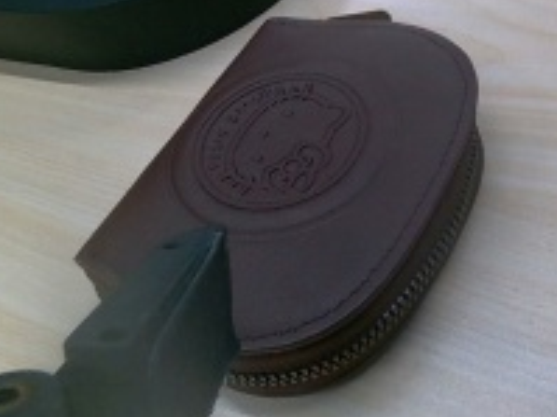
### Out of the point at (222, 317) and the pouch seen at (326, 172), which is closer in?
the point at (222, 317)

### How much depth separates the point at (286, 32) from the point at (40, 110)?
6.3 centimeters

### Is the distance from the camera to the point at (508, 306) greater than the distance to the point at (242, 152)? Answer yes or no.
no

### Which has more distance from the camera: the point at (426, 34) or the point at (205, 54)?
the point at (205, 54)

